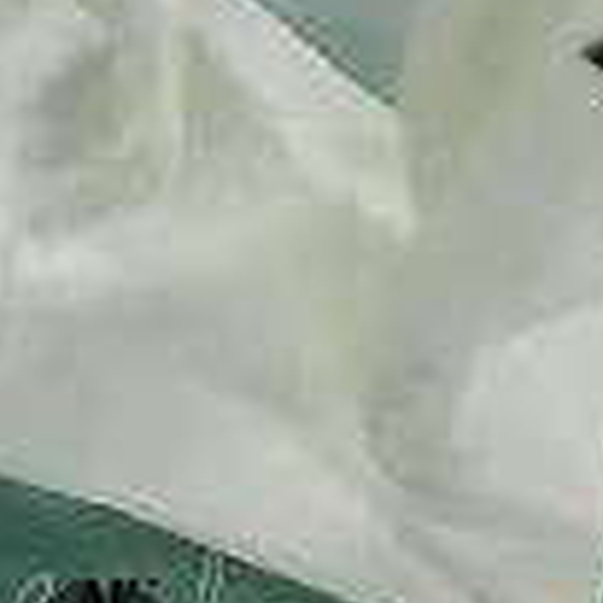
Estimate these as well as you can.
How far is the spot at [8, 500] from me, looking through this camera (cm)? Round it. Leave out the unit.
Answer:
39
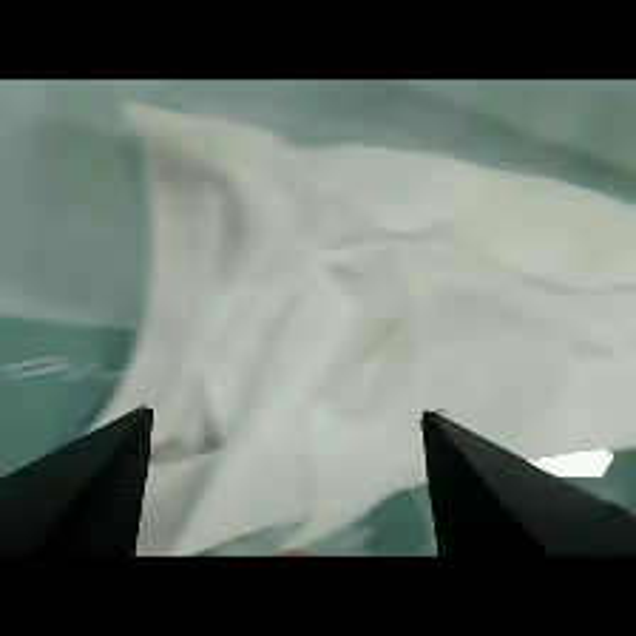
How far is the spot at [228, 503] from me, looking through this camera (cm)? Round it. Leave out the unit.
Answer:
31
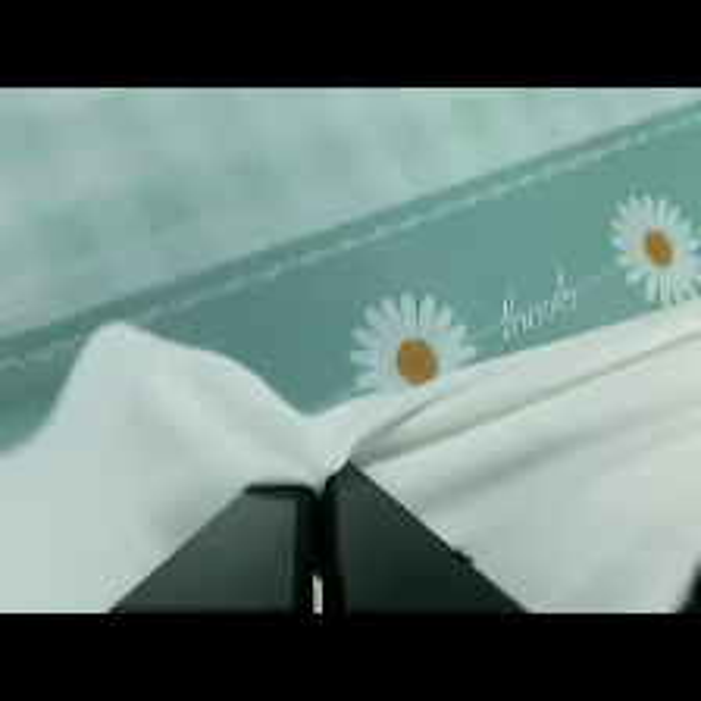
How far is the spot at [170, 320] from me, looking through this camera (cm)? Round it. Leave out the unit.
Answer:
53
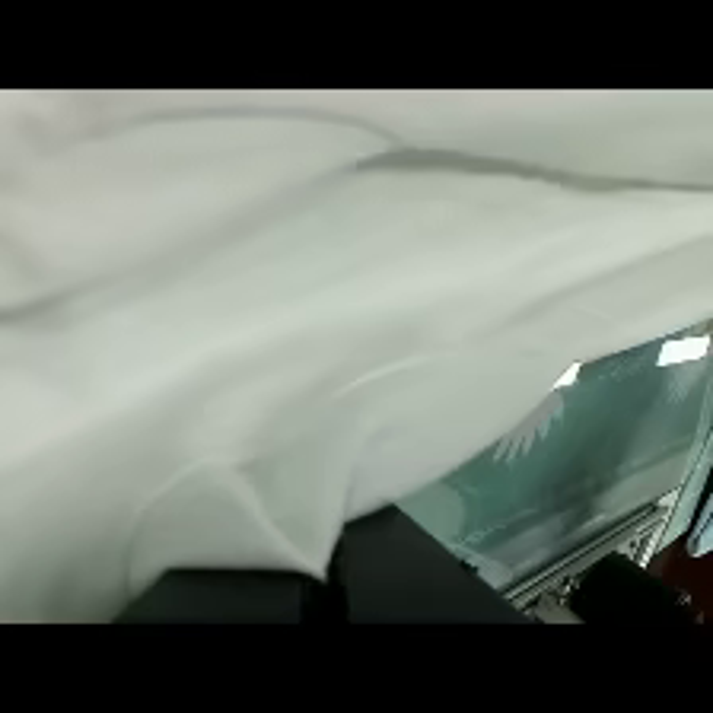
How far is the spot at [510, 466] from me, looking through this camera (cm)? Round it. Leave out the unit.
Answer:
50
